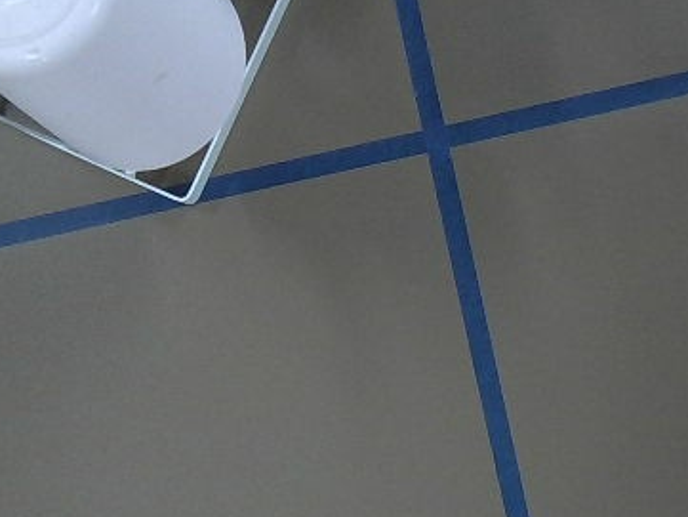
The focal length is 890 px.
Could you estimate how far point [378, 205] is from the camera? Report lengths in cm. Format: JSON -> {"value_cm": 39.5}
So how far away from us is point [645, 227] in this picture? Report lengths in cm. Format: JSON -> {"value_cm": 38.6}
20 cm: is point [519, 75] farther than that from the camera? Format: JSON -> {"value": true}
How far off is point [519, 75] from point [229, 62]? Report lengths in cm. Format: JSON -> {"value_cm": 14.7}
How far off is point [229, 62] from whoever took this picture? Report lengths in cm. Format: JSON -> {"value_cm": 30.2}
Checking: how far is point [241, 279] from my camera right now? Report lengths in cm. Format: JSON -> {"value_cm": 39.8}
